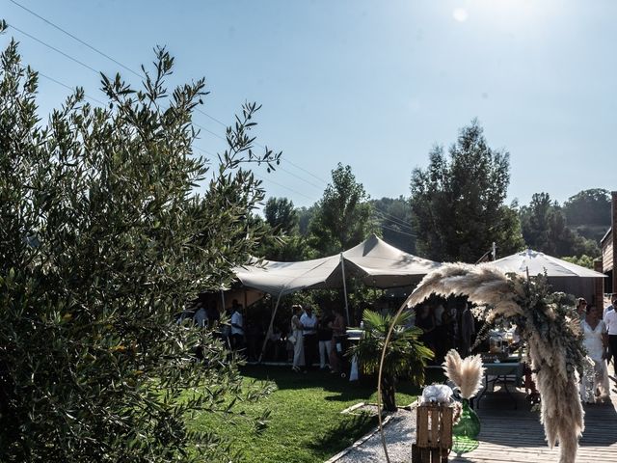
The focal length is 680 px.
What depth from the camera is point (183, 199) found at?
12.2 feet

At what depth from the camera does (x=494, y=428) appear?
1037 cm

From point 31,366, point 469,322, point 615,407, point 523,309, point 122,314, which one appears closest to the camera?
point 31,366

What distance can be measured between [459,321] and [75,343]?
16930mm

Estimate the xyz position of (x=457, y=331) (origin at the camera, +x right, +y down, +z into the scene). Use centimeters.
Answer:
(421, 282, 1914)

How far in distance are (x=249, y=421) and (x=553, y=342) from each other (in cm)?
289

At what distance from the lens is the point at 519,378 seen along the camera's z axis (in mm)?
12664

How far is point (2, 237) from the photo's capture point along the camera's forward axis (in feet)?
10.8

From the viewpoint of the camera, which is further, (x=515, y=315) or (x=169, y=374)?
(x=515, y=315)

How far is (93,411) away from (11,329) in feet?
1.79

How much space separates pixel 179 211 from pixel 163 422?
3.65 ft

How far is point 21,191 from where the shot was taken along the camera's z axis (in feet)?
11.2

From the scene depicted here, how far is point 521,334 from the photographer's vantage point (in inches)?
226

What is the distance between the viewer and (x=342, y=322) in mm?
17328

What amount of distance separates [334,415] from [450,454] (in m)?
2.92

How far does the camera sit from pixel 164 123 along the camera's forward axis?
3834mm

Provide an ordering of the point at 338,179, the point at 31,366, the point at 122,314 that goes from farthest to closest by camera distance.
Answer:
the point at 338,179
the point at 122,314
the point at 31,366

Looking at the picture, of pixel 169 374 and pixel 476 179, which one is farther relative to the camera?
pixel 476 179

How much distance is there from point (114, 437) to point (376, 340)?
29.9 feet

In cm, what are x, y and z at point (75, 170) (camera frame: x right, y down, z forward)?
(-126, -33, 367)

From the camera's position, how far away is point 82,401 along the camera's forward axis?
9.68 feet

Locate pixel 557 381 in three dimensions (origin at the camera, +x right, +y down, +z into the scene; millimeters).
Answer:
(2011, 1210, 5469)

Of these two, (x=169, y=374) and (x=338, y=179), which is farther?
(x=338, y=179)
